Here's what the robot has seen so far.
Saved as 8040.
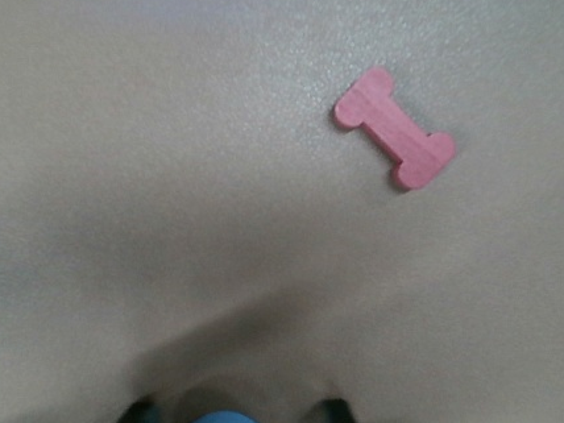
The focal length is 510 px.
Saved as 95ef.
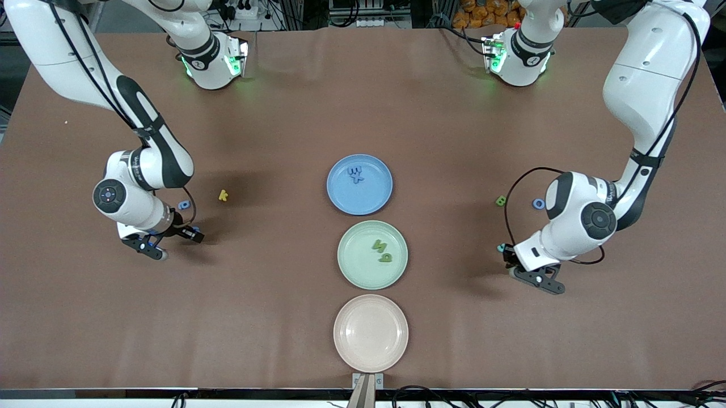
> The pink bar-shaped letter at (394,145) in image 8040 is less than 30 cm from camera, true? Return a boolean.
true
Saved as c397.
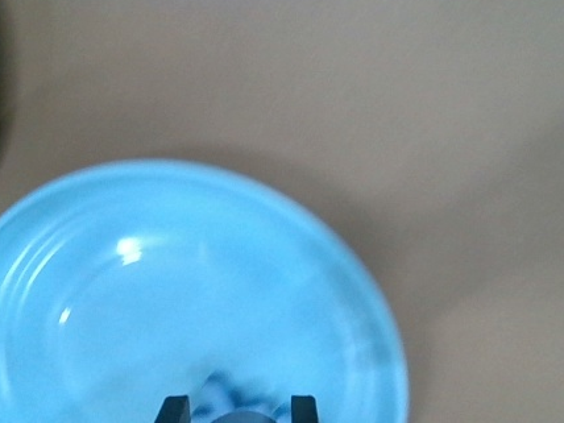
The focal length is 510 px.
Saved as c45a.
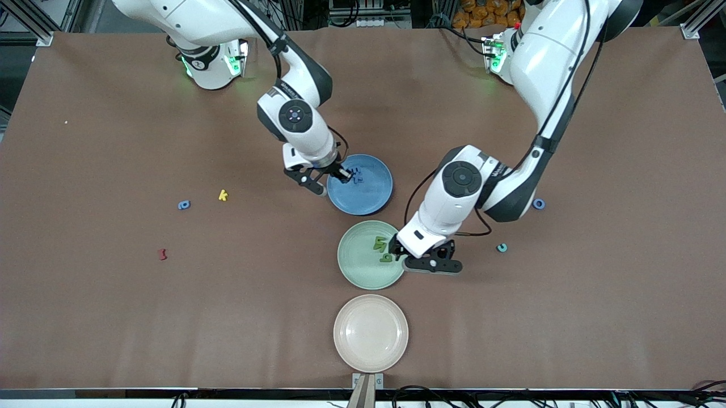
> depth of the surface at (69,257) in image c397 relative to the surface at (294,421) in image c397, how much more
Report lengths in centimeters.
8.6 cm
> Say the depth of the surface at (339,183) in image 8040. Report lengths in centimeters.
14.0 cm
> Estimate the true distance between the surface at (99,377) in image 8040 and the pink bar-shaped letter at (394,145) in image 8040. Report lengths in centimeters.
10.4 cm
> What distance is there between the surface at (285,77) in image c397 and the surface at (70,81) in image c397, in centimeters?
9.2 cm
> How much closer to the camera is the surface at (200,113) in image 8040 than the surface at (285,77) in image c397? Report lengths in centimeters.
7.0 cm
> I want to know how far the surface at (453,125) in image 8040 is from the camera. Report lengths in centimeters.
14.1 cm
